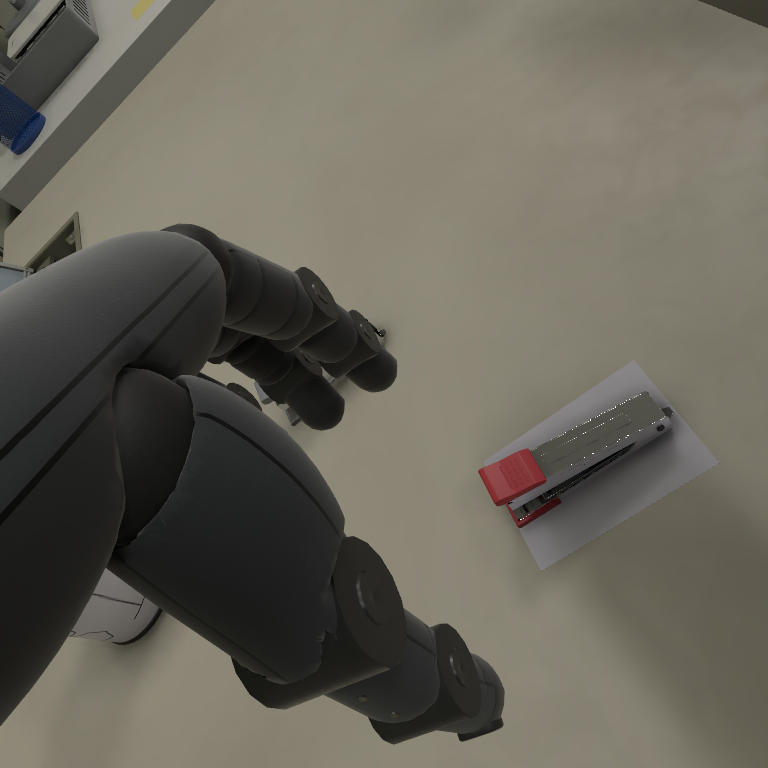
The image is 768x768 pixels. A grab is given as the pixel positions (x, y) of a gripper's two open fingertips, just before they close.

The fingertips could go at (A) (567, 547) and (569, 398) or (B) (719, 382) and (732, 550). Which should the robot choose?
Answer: A

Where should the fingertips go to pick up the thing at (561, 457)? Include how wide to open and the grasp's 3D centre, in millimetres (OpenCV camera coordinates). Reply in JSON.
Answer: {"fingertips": [[559, 429], [602, 495]], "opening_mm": 40, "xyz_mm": [92, 36, 300]}

